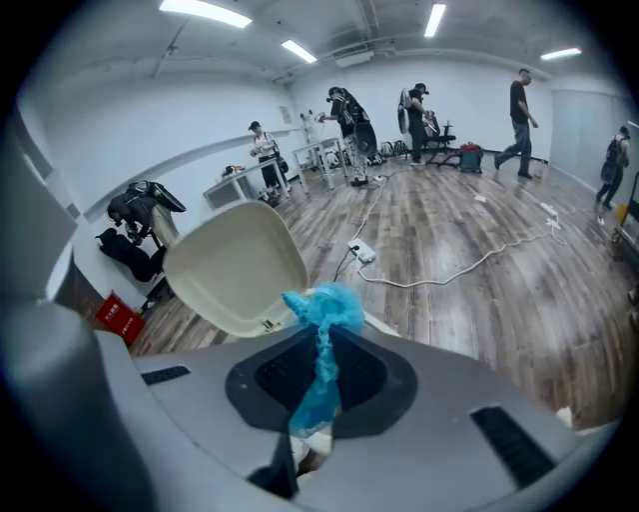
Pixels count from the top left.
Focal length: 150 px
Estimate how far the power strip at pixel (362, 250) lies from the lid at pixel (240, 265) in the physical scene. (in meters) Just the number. 0.82
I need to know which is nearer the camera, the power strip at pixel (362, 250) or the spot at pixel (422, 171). power strip at pixel (362, 250)
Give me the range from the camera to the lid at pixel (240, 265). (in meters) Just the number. 0.23
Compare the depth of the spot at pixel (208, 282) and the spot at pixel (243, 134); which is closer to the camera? spot at pixel (208, 282)
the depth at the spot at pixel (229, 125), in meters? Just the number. 2.12
